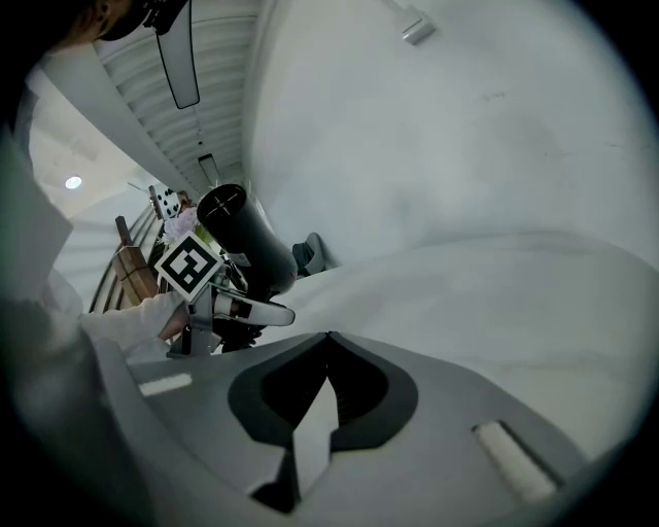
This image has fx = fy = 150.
Question: Verify: the point at (392, 268) has smaller depth from the camera than the point at (389, 197). Yes or no?
Answer: Yes.

Question: Given the point at (292, 249) and the point at (333, 200), return the one closer to the camera.
Answer: The point at (333, 200).

Question: Estimate depth: the point at (350, 115). Round it.
Answer: Approximately 0.47 meters.

Question: Is the point at (291, 227) nearer than 3 meters to the camera or not? Yes or no?
Answer: Yes.

Question: Where along the depth axis is the point at (473, 227), counting from the camera? Round it.
Answer: Approximately 0.35 meters.

